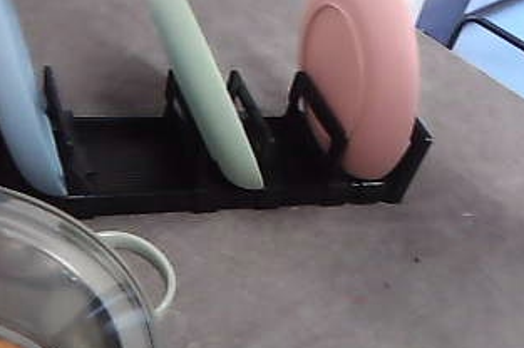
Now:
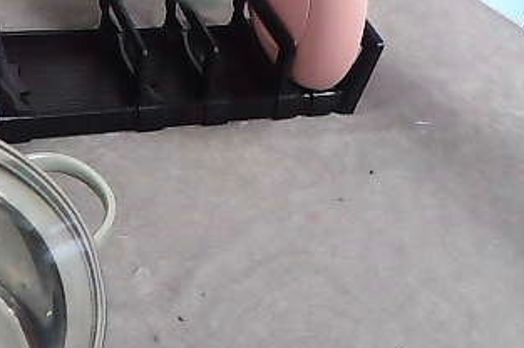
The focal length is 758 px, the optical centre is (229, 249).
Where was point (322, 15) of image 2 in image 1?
[373, 112]
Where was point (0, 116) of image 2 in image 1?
[69, 194]
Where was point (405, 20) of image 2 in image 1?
[452, 117]
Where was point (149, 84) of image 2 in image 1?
[206, 169]
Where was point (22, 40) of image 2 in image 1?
[91, 126]
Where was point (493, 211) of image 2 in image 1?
out of view
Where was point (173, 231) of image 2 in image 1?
[223, 309]
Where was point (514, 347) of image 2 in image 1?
out of view
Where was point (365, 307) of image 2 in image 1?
out of view
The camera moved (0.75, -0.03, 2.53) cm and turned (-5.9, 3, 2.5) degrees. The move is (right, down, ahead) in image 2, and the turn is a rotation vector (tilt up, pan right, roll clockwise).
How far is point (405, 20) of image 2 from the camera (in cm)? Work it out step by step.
Same point in image 1: (452, 117)
Lens distortion: small
With the camera's turn undone = (452, 117) rotated by (5.9, -3, -2.5) degrees = (407, 28)
Shift in y = 28 - 20 = 8 px, too small to triangulate
Depth ~ 86.6 cm
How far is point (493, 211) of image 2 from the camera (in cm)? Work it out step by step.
Same point in image 1: out of view, so can't triangulate
Depth ~ 68.2 cm
